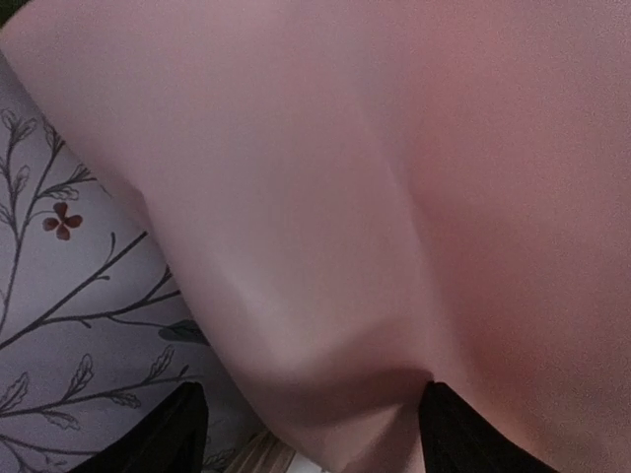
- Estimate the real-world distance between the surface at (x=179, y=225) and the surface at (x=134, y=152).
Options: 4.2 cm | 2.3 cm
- 2.3 cm
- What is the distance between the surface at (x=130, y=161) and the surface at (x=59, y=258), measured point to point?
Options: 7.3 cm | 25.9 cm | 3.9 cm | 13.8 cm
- 3.9 cm
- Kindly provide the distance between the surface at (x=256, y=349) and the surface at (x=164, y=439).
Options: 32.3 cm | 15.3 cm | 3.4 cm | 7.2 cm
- 3.4 cm
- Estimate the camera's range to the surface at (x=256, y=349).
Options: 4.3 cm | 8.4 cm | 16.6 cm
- 8.4 cm
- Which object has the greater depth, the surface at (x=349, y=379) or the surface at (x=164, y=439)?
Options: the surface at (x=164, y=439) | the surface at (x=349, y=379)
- the surface at (x=349, y=379)
